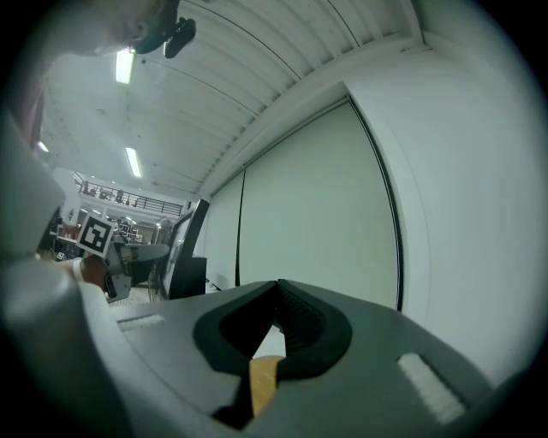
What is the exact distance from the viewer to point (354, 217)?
0.76 meters

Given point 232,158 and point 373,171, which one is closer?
point 373,171

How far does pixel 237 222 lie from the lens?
5.899 feet

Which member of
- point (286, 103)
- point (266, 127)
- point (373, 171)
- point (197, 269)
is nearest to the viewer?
point (373, 171)

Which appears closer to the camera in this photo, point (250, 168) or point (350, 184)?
point (350, 184)

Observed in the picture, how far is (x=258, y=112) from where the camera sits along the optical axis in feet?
4.49

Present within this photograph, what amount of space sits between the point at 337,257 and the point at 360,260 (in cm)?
15.1

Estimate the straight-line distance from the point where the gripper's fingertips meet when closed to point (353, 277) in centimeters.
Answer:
82.3

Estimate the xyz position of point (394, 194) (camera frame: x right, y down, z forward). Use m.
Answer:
(0.680, -0.127, 0.581)

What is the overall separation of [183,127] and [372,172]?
92.59 inches

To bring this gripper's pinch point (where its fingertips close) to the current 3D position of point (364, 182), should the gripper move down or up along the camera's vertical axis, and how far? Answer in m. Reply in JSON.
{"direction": "up", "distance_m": 0.279}

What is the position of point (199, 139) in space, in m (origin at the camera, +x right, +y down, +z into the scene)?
(-1.230, -1.236, 1.714)

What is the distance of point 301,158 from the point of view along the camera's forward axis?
117.2cm

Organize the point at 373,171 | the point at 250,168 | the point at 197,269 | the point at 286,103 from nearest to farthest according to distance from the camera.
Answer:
the point at 373,171
the point at 286,103
the point at 197,269
the point at 250,168

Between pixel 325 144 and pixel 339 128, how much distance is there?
0.19 m

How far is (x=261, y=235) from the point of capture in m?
1.38

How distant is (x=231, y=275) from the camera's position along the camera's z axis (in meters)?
1.67

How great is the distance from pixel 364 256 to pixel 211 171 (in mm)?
2983

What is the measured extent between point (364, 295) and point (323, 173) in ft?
3.00

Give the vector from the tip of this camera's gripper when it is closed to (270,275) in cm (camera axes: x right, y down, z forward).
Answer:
(-4.7, 51.9, 107.2)

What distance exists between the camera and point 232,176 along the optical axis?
2258 millimetres

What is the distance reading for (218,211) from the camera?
2426 millimetres

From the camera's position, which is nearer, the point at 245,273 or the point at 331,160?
the point at 331,160

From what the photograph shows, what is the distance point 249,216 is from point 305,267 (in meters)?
0.96

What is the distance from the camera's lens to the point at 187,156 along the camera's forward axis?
6.774 ft

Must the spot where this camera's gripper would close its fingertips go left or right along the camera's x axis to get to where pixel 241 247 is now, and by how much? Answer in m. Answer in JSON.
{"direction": "left", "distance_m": 0.445}

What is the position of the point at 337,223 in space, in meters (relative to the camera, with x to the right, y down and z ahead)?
(0.426, 0.048, 0.834)
